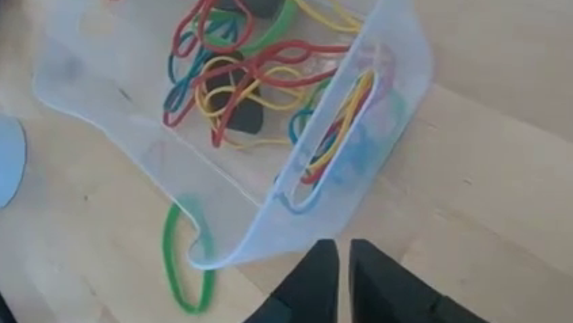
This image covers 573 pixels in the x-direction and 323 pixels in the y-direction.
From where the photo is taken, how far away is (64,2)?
0.43 metres

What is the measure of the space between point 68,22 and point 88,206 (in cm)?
18.0

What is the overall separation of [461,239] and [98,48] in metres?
0.33

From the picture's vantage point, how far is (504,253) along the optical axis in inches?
6.99

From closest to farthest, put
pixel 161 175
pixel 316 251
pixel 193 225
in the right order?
pixel 316 251
pixel 193 225
pixel 161 175

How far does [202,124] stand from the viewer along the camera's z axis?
0.963ft

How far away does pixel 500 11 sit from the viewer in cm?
19.7

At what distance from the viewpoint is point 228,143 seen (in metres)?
0.28

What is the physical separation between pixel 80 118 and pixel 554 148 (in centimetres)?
35.2

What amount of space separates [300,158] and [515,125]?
99mm

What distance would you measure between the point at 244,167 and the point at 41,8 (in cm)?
32.7

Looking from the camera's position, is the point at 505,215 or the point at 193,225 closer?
the point at 505,215

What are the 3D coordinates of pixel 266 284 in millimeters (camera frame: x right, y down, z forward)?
(-11, 69, 244)

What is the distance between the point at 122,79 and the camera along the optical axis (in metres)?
0.35

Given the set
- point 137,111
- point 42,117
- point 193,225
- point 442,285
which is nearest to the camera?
point 442,285

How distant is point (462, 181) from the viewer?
193 millimetres

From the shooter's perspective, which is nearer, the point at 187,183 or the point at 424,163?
the point at 424,163

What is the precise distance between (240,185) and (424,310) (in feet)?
0.68

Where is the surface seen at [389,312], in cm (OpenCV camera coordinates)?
(1.8, 2.6, 7.4)

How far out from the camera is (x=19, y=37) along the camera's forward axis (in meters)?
0.47

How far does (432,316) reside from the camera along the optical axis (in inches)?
2.53

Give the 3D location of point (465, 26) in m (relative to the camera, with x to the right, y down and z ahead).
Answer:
(0.084, -0.063, 0.205)

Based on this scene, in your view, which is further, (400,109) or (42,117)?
(42,117)
